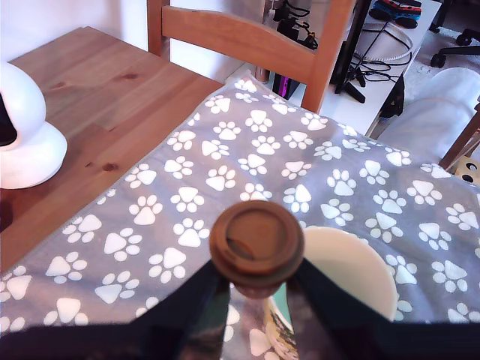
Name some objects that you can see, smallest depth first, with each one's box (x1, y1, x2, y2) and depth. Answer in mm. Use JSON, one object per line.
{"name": "paw print cloth", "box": [0, 76, 480, 360], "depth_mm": 314}
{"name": "white security camera", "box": [0, 62, 67, 189], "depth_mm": 324}
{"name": "wooden chair", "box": [147, 0, 355, 112], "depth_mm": 540}
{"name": "wooden chair", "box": [439, 103, 480, 170], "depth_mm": 1016}
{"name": "black cable", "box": [349, 28, 412, 82], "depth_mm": 1090}
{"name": "black office chair", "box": [430, 0, 480, 68], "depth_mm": 1904}

